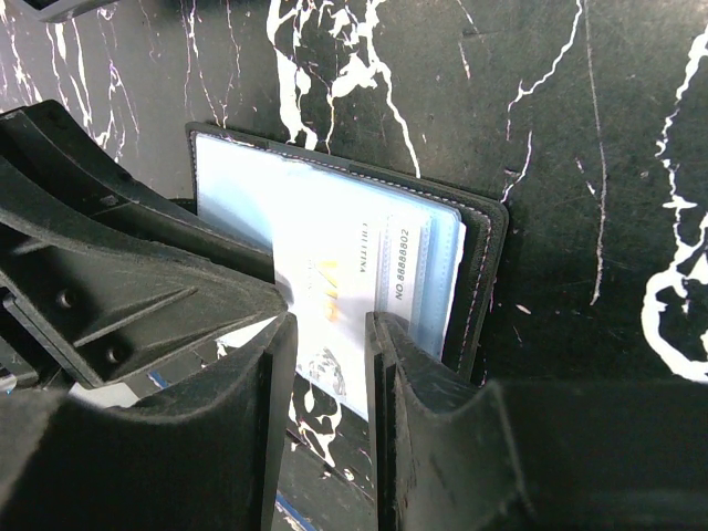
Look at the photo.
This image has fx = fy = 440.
Quick one: depth of the spot at pixel (322,115), in centimeters? Round it. 15 cm
Quick one: depth of the spot at pixel (282,49), in centimeters? Round it. 16 cm
Less than 6 cm from the camera: is that where the spot at pixel (422,280) is? No
Tell me the distance from the viewpoint to the spot at pixel (356,210). Report lengths in centimeters. Round it. 14 cm
Find the depth of the spot at pixel (587,38). Report lengths in centimeters. Round it. 10 cm
Which one is farther, camera-wise: the spot at pixel (283,42) or the spot at pixel (486,211)? The spot at pixel (283,42)
